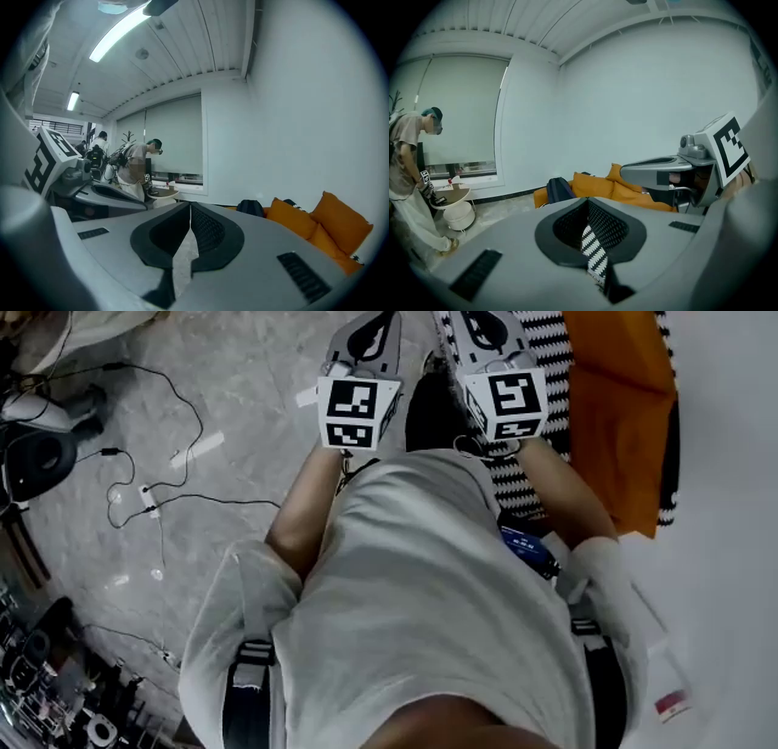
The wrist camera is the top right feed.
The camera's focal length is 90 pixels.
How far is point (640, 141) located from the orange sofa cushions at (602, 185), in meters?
approx 0.590 meters
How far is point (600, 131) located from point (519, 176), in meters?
approx 1.538 meters
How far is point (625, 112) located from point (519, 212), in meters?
approx 1.952 meters
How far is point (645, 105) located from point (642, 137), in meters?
approx 0.329 meters
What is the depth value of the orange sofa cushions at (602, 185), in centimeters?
Maybe 89.5 centimeters.
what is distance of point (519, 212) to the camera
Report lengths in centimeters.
The depth is 107.1 centimeters.
